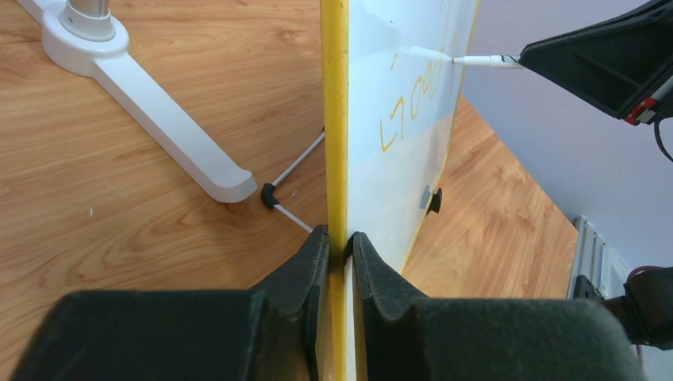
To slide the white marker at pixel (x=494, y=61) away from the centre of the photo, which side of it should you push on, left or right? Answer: left
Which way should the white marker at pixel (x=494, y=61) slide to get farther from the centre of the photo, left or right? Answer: right
